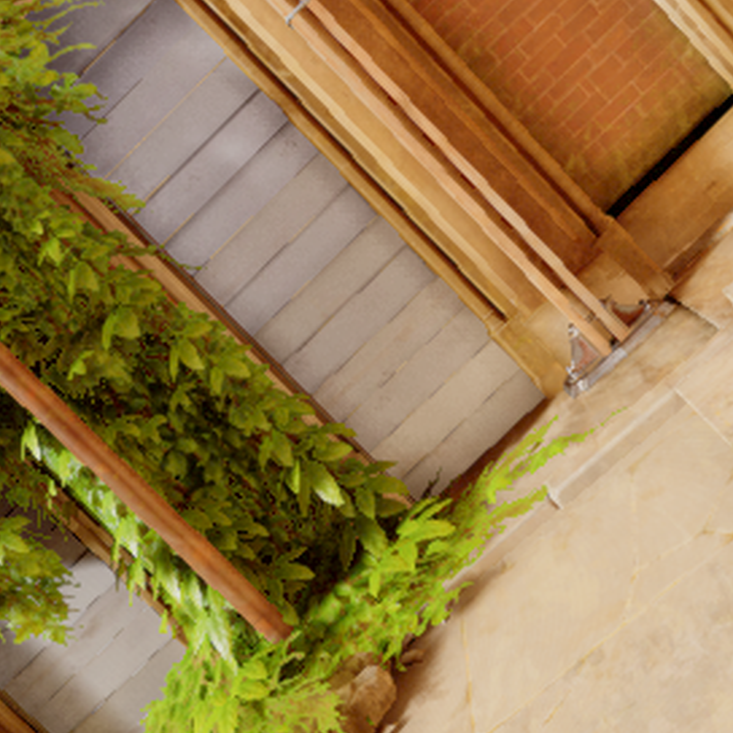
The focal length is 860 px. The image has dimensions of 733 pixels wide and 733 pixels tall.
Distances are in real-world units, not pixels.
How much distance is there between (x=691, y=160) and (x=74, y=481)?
441cm

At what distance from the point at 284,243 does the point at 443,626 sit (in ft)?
8.32

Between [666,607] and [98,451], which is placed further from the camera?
[98,451]

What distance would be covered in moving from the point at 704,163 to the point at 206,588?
416 centimetres

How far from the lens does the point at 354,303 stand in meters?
5.65

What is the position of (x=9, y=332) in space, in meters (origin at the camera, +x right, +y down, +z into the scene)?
(-2.09, -0.22, 5.10)

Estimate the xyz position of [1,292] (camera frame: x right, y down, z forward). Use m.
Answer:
(-2.17, -0.46, 5.13)

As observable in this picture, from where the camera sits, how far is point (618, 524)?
399cm

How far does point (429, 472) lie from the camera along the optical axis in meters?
5.90

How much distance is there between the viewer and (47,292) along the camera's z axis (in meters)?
5.14

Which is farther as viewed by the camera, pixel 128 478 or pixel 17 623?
pixel 17 623

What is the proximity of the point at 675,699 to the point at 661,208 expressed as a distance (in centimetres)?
355

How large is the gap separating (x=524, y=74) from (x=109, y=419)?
11.3 ft

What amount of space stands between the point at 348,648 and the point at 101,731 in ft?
8.24

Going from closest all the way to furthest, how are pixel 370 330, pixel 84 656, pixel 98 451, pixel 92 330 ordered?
pixel 98 451 → pixel 92 330 → pixel 370 330 → pixel 84 656

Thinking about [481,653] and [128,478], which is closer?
[481,653]

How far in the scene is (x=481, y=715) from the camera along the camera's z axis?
3.70 m

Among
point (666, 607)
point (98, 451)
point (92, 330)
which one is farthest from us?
point (92, 330)

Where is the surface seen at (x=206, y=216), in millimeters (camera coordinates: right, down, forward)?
(-1033, -988, 5531)

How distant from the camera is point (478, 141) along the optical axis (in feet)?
17.0

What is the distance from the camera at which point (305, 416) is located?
5703 millimetres

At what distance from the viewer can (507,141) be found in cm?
531

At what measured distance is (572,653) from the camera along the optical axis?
3528mm
